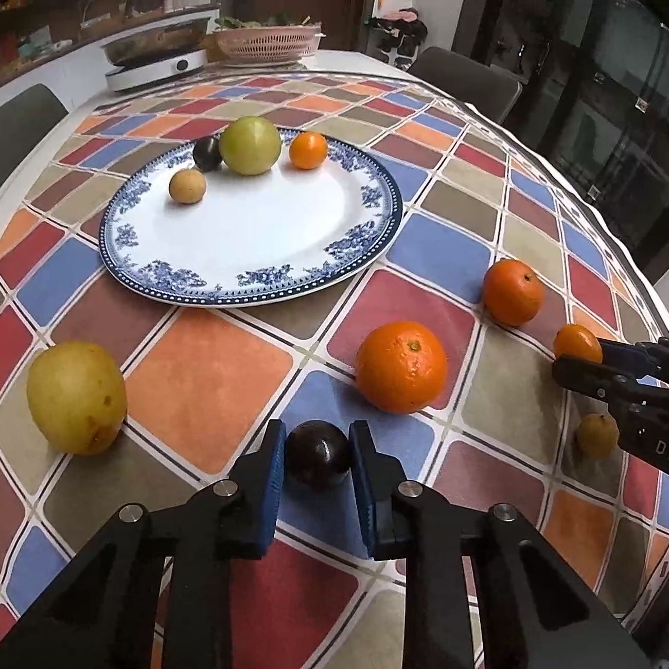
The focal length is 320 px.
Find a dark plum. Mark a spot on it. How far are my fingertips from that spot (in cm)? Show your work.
Where the fingertips would meet: pixel (316, 432), depth ≈ 13.1 cm
Dark plum: pixel (317, 455), depth ≈ 10.4 cm
Forward = object depth - fingertip depth = 10.4 - 13.1 = -2.7 cm
Right of the fingertips ≈ 0.0 cm
Down from the fingertips ≈ 0.1 cm
Total distance = sqrt(forward^2 + right^2 + down^2) = sqrt((-2.7)^2 + 0.0^2 + 0.1^2) = 2.7 cm
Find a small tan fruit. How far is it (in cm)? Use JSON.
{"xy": [188, 186], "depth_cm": 18.7}
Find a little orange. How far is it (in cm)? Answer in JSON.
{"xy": [307, 151], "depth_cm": 21.1}
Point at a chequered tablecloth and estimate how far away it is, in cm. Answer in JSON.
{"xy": [207, 390], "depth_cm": 13.9}
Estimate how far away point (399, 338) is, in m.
0.121
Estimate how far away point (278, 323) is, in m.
0.159
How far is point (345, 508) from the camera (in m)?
0.119
